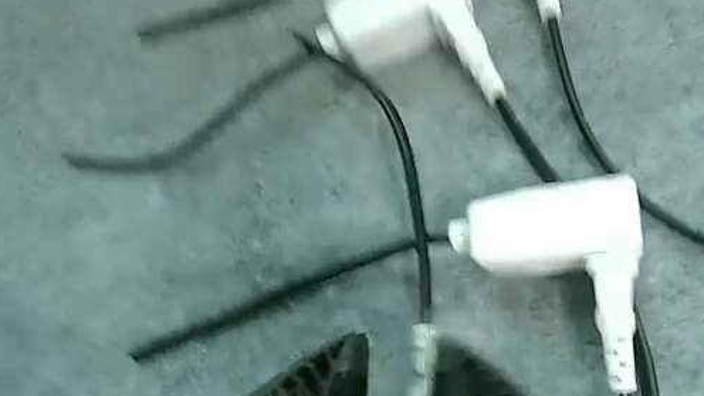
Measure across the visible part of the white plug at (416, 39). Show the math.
Actual span ≈ 4.6 cm
Edge pixels: (355, 62), (473, 18)
Span in pixels = √((473 − 355)² + (62 − 18)²) = 126 px
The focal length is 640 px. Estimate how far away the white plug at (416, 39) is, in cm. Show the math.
Distance from the camera = focal length × actual span ÷ span in pixels = 640 × 4.6 ÷ 126 = 23.4 cm
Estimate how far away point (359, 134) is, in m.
0.240
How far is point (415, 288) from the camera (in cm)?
21.7
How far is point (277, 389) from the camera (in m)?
0.097
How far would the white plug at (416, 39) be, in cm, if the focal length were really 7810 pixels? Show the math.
Distance from the camera = focal length × actual span ÷ span in pixels = 7810 × 4.6 ÷ 126 = 285.1 cm
